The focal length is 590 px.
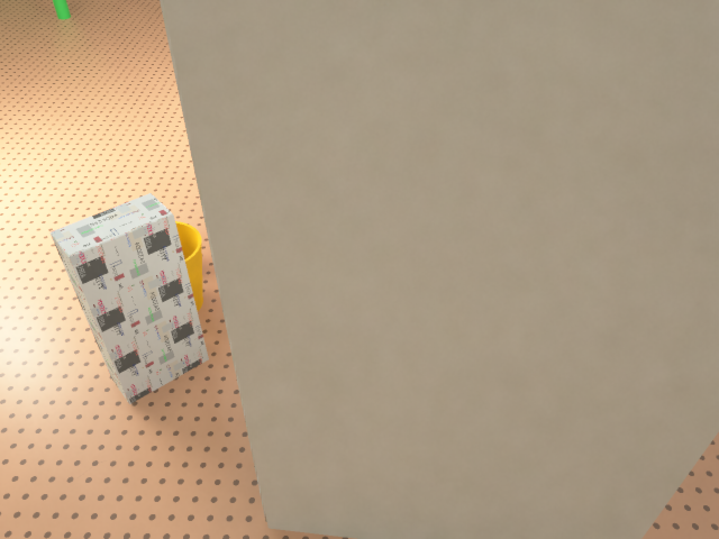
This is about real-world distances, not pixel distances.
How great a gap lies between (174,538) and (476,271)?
0.348 metres

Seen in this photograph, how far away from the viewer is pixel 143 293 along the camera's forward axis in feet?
1.647

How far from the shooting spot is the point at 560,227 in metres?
0.252

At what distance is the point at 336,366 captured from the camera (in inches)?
12.97

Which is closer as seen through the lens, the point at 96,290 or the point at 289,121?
the point at 289,121

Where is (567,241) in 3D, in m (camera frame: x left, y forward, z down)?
(-0.090, 0.256, -0.012)

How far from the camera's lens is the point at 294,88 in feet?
0.734

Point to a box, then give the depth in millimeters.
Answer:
[135, 293], 496 millimeters

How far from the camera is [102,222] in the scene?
0.470 metres

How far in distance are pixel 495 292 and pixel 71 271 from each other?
343 mm

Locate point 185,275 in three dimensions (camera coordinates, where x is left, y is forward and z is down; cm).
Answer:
(15.3, 52.3, 0.5)

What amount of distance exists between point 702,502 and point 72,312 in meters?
0.638

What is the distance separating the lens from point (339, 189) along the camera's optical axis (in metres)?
0.252

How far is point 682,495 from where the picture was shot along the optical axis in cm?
49.6

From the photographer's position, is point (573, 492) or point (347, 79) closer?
point (347, 79)

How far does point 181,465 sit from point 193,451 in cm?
1.5

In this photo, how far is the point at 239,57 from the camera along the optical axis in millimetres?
218

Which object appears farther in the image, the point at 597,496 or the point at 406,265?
the point at 597,496
